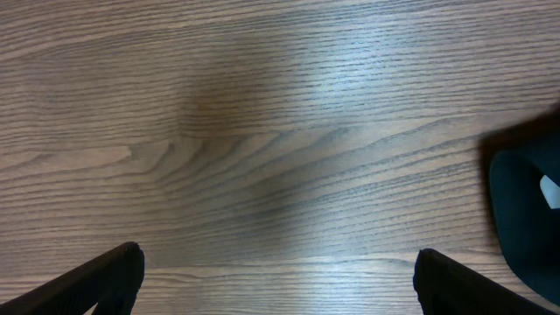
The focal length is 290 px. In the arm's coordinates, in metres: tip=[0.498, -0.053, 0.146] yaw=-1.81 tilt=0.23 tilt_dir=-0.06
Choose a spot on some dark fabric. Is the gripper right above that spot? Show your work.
Dark fabric: pixel (528, 221)
Going straight down, the gripper lands at: (287, 158)
Error right in the picture ≈ 0.206 m
Error up in the picture ≈ -0.050 m
Picture right, in the arm's axes = (cos(yaw), sin(yaw)) = (cos(-1.81), sin(-1.81)) = (-0.237, -0.972)
Picture up, in the arm's axes = (-sin(yaw), cos(yaw)) = (0.972, -0.237)
Move = error right × picture right + error up × picture up = 0.206 × (-0.237, -0.972) + (-0.050) × (0.972, -0.237) = (-0.097, -0.188) m
New position = tip + move = (0.498, -0.053) + (-0.097, -0.188) = (0.401, -0.241) m
Length of the move = √((-0.097)² + (-0.188)²) = 0.212 m
Lined up (within 0.02 m)? 0.212 ≥ 0.02, so no
